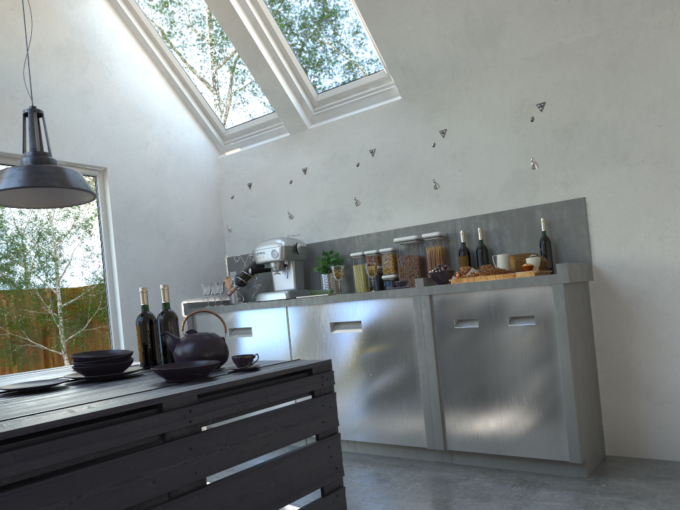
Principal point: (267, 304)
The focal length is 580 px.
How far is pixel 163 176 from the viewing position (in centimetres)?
466

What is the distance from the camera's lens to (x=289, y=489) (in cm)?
192

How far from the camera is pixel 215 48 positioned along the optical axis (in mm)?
4467

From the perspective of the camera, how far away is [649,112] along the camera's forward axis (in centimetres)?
309

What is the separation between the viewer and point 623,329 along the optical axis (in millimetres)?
3230

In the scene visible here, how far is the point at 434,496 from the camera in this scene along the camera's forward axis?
289cm

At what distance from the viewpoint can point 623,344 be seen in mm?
3233

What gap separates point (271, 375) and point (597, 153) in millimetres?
2534

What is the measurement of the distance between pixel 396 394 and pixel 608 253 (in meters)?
1.44

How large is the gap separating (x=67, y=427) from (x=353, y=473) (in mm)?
2321

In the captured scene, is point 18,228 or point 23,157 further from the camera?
point 18,228

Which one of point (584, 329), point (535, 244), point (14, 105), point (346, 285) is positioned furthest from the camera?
point (346, 285)

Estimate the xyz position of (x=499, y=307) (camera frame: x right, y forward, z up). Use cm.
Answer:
(124, 312, -1)

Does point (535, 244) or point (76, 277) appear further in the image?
point (76, 277)

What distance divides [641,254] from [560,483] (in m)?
1.32

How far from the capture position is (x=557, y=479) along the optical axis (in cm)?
299

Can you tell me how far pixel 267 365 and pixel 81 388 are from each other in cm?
65

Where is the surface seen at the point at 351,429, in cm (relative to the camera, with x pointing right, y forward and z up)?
(53, 377, -81)

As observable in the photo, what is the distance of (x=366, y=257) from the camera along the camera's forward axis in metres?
4.08

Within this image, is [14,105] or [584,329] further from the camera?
[14,105]

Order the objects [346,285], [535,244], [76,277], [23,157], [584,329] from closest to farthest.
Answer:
1. [23,157]
2. [584,329]
3. [535,244]
4. [76,277]
5. [346,285]

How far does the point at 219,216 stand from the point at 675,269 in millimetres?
3341

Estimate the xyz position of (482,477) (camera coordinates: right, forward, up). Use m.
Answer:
(1.14, 3.12, -0.93)
